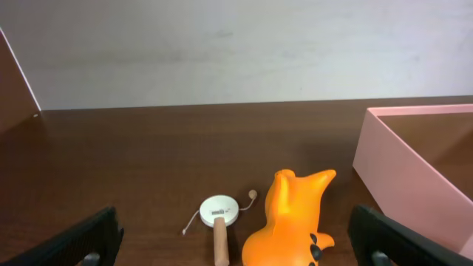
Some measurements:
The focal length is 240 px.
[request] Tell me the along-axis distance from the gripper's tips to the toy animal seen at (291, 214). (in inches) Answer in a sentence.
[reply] Along where the gripper points, the separation between its tips and the toy animal seen at (291, 214) is 4 inches.
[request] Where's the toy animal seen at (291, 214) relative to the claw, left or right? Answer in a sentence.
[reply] Relative to the gripper, the toy animal seen at (291, 214) is on the right.
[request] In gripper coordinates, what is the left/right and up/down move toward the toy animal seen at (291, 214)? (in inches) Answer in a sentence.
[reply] To line the gripper up with the toy animal seen at (291, 214) in its own frame, it should move 2 inches right and 4 inches down.
